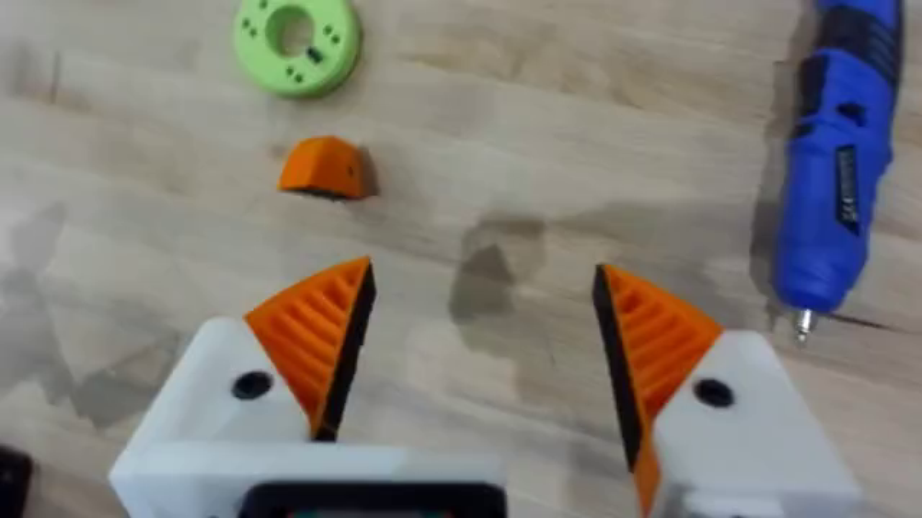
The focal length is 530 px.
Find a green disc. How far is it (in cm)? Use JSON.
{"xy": [309, 72], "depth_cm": 37.1}
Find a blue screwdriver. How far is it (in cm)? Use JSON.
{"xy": [840, 151], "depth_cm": 30.4}
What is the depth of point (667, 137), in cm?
35.6
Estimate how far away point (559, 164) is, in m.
0.367
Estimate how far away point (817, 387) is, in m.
0.345
